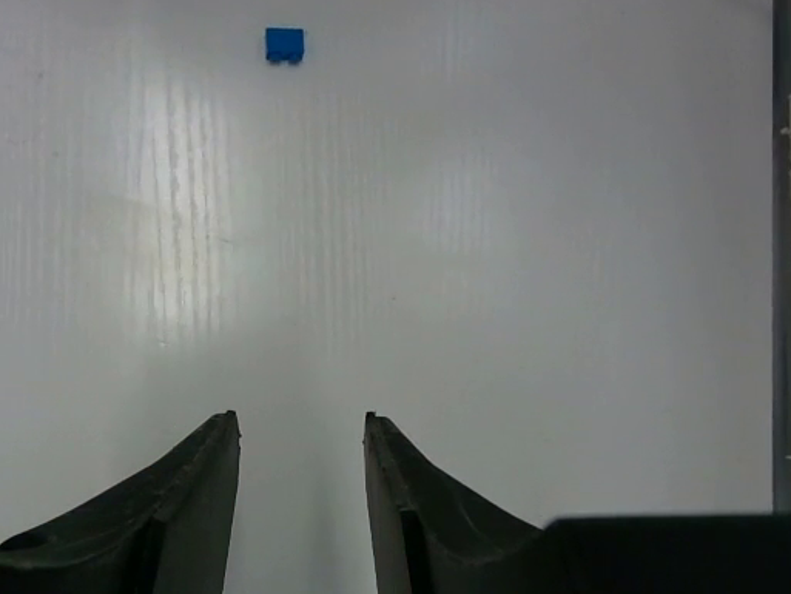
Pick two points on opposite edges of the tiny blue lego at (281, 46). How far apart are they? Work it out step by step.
True size ≈ 1.6 cm
Edges: (265, 46), (304, 46)
Size in the image = 304 - 265 = 39 px
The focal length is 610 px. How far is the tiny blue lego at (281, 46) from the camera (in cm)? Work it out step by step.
Distance = focal length * true size / size in the image = 610 * 1.6 / 39 = 25.0 cm
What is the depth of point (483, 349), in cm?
26.9
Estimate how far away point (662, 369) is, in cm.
28.6
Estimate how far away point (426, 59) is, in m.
0.264
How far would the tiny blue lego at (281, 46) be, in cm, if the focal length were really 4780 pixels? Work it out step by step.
Distance = focal length * true size / size in the image = 4780 * 1.6 / 39 = 196.1 cm
